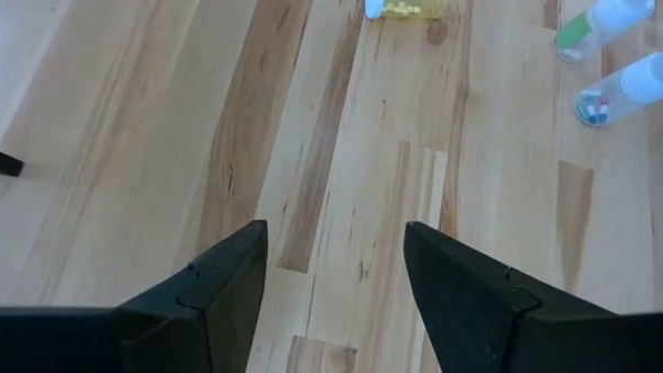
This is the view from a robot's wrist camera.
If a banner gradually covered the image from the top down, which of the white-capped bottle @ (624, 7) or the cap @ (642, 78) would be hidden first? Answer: the white-capped bottle
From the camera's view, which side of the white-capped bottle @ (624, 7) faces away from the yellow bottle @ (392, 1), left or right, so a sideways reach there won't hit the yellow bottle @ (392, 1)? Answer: right
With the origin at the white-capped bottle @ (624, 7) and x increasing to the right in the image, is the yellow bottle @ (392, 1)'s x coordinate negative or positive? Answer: negative
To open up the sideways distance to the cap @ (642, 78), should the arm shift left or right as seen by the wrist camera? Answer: left
